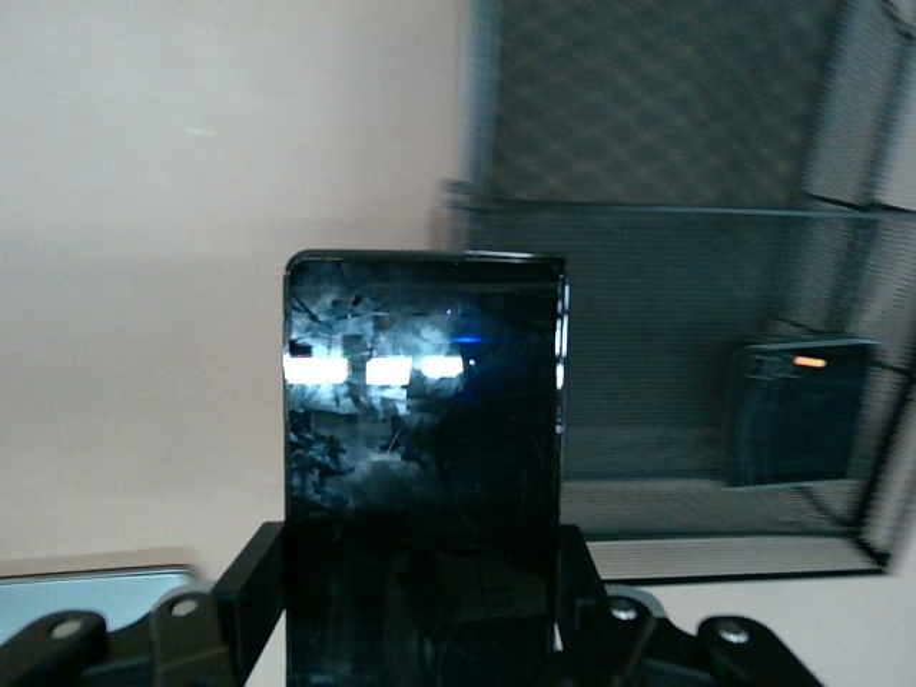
If a strip of tape covers one side edge of the picture far enough to hide the long black phone at [424, 503] but not the small squarish black phone at [795, 407], which edge is it on: left or right?
[A] right [B] left

B

Imagine walking toward the camera from a point far beyond both objects along its line of sight. Which would you reach second, the long black phone at [424, 503] or the small squarish black phone at [795, 407]?
[A] the small squarish black phone [B] the long black phone

B

Which direction, left or right in the image, do you nudge the long black phone at [424, 503] to move it farther from the small squarish black phone at [795, 407]?
[A] left [B] right

A

If this were one lens of a stereo pair, which would show the larger disparity between left and right images: the small squarish black phone at [795, 407] or the long black phone at [424, 503]?
[A] the small squarish black phone [B] the long black phone

B

